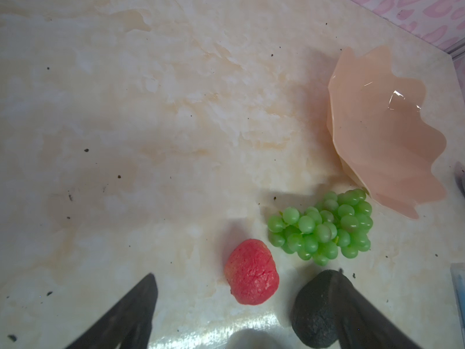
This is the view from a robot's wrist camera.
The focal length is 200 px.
(1) Teleop check — nudging the hand 10 centimetres forward, would it still be short of the plain red fruit at (249, 270)? (Y/N)
Solution: N.
(2) how much to nudge the hand left or right for the fruit bowl at (389, 147)
(in cm)
Solution: 27.2 centimetres right.
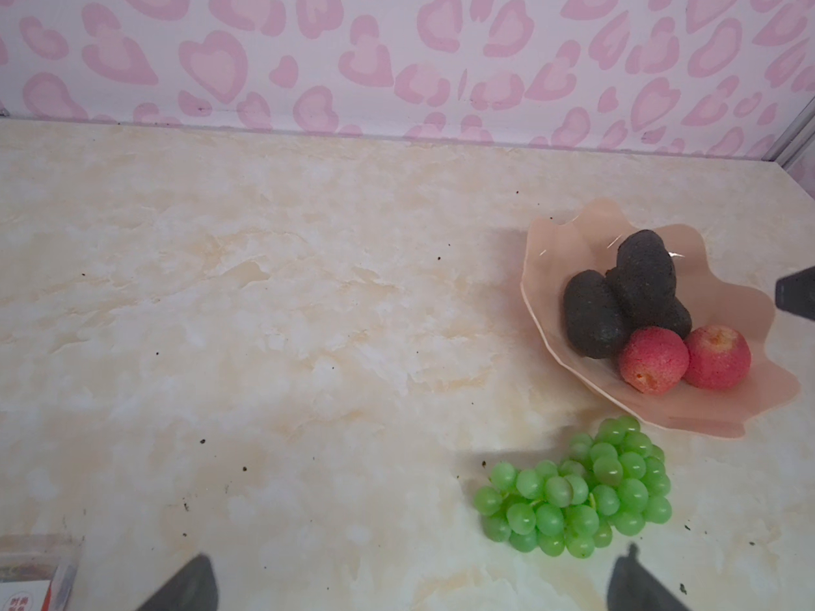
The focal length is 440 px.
(3) Teleop check — nudging the hand 20 centimetres forward, would it still be short of the fruit bowl at (574, 247)? (Y/N)
Solution: Y.
(4) how much to nudge the hand left or right for the fruit bowl at (574, 247)
(in cm)
Solution: 17.7 centimetres right.
